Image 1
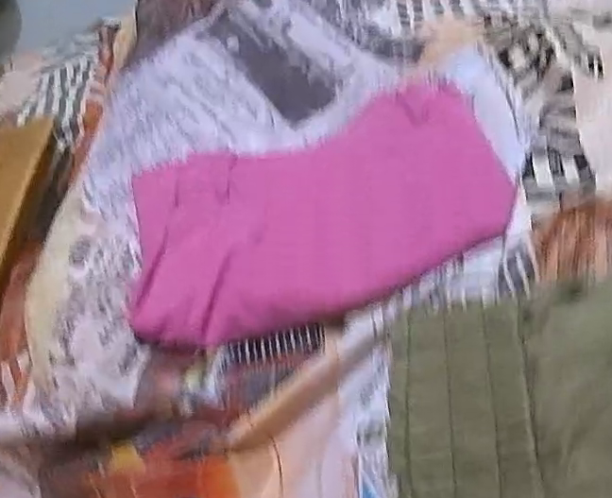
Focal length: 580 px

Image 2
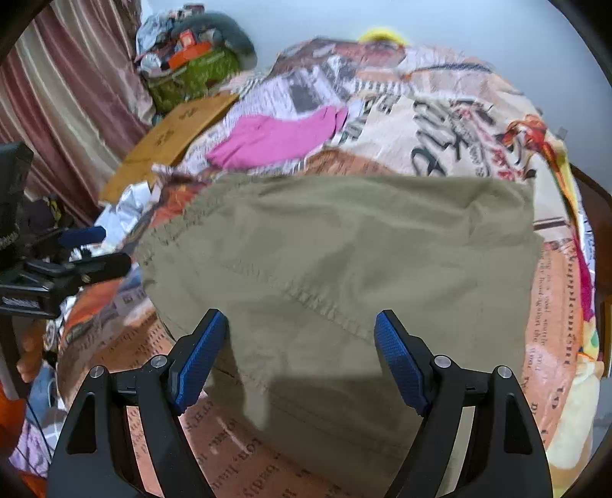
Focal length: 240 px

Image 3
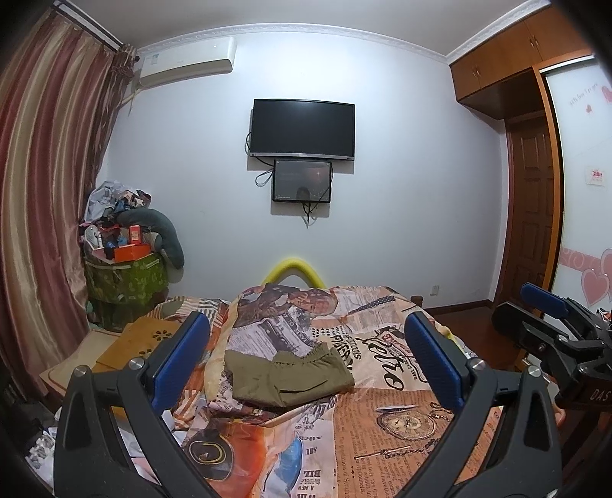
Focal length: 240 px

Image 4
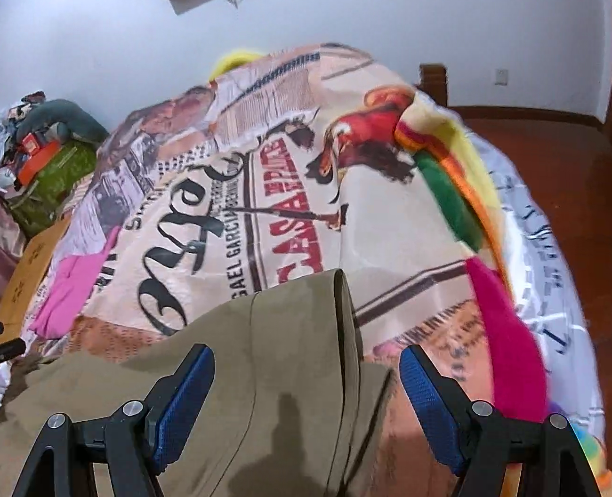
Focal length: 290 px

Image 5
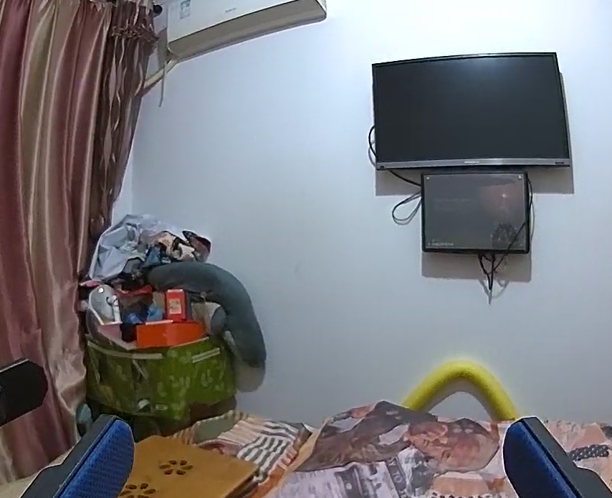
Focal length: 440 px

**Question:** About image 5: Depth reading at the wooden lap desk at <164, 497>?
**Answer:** Relative to the camera, the wooden lap desk at <164, 497> sits at a depth of 768 mm.

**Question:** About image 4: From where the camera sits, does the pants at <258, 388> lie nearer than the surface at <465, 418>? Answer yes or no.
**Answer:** No

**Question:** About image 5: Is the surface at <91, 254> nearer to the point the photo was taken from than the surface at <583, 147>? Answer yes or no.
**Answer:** No

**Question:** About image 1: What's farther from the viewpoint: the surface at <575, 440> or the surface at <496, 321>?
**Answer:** Of the surface at <575, 440> and the surface at <496, 321>, the camera is farther from the surface at <496, 321>.

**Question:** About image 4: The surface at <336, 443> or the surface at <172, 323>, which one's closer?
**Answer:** Comparing the surface at <172, 323> and the surface at <336, 443>, the smaller distance from the camera belongs to the surface at <336, 443>.

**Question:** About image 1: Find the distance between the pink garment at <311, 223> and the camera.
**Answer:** From where the picture was taken, the pink garment at <311, 223> is about 377 mm away.

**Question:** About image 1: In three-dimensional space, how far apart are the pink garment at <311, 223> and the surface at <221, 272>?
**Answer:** Measured point to point, the pink garment at <311, 223> and the surface at <221, 272> are 65 mm apart.

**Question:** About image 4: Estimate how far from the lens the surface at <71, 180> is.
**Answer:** Relative to the camera, the surface at <71, 180> sits at a depth of 1159 mm.

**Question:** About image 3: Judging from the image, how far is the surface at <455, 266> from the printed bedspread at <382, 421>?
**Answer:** The real-world distance between the surface at <455, 266> and the printed bedspread at <382, 421> is approximately 1982 mm.

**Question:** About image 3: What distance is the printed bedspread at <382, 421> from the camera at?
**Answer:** The printed bedspread at <382, 421> sits 373 mm from the camera.

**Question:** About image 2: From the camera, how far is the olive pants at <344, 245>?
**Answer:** The camera sees the olive pants at <344, 245> at a depth of 168 mm.

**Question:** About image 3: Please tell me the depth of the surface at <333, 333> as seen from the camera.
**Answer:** Along the camera's viewing axis, the surface at <333, 333> is 816 mm out.

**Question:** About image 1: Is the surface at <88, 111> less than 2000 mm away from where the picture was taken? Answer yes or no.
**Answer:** Yes

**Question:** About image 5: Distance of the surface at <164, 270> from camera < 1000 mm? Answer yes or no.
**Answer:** No

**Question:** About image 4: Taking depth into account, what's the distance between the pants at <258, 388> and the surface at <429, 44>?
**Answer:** The real-world distance between the pants at <258, 388> and the surface at <429, 44> is approximately 1495 mm.

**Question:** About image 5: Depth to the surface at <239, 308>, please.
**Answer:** Seen from the camera, the surface at <239, 308> lies at a depth of 1833 mm.

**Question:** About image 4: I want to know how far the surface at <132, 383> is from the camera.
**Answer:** The surface at <132, 383> sits 181 mm from the camera.

